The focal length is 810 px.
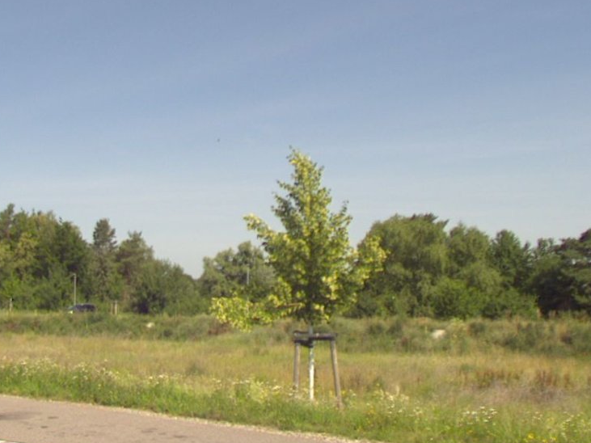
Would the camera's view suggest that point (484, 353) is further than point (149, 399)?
Yes

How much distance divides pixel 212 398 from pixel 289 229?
3.08 m

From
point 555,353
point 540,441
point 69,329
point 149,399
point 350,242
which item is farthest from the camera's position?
point 69,329

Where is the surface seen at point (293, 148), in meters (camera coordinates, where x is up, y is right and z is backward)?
(1.08, -0.06, -12.57)

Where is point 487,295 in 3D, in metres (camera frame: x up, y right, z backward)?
(-6.64, 17.05, -77.83)

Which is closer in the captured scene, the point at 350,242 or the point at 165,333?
the point at 350,242

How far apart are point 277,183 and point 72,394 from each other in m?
4.38

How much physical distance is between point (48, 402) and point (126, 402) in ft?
4.32

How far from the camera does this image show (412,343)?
53.2m

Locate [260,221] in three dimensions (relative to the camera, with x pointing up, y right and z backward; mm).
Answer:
(-5, -540, -12107)

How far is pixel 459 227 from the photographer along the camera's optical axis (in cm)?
7980

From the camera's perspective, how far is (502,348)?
167 feet

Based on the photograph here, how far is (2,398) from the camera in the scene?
11758 mm

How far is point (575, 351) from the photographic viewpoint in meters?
48.7

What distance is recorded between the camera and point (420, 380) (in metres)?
33.7

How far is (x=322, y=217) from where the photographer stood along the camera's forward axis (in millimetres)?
11842

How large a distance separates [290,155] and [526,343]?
133ft

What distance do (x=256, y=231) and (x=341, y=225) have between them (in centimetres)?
123

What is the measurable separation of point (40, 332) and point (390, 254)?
6267cm

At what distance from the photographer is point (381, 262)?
1174 centimetres

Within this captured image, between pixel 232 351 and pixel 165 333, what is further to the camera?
pixel 165 333

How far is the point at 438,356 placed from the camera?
50140 mm

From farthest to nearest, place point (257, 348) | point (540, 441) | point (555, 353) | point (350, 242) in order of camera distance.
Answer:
point (257, 348) > point (555, 353) > point (540, 441) > point (350, 242)
